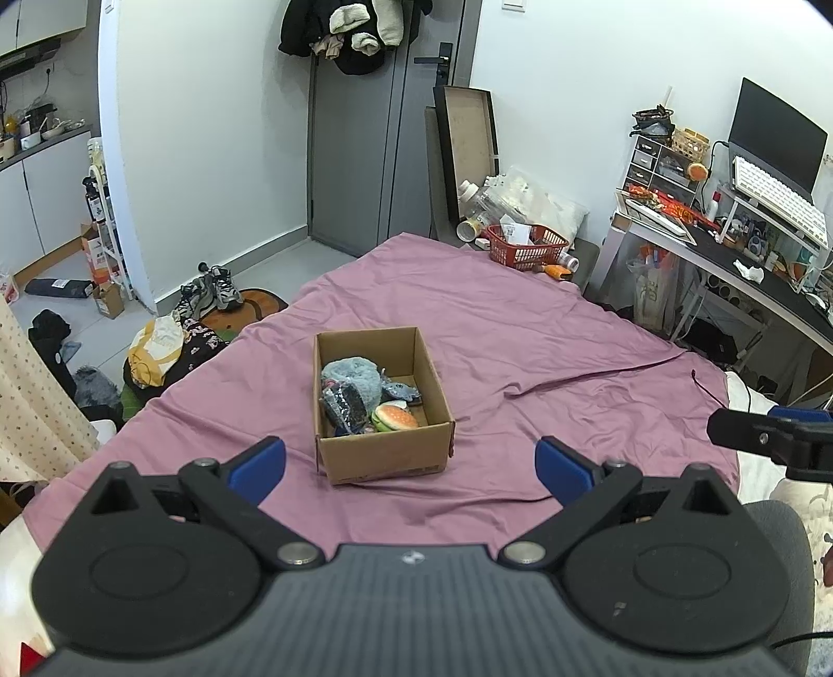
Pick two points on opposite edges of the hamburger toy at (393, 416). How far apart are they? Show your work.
Actual size ~ 5.2 cm
Edges: (371, 418), (412, 416)
Size in pixels = sqrt((412 - 371)**2 + (418 - 416)**2) = 41 px
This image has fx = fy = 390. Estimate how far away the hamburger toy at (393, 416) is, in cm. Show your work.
Depth = focal length * actual size / size in pixels = 390 * 5.2 / 41 = 49.5 cm
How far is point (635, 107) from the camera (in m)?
0.871
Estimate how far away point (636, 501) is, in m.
0.079
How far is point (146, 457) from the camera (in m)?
0.434
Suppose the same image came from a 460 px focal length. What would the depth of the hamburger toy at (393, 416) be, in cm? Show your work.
Depth = focal length * actual size / size in pixels = 460 * 5.2 / 41 = 58.3 cm
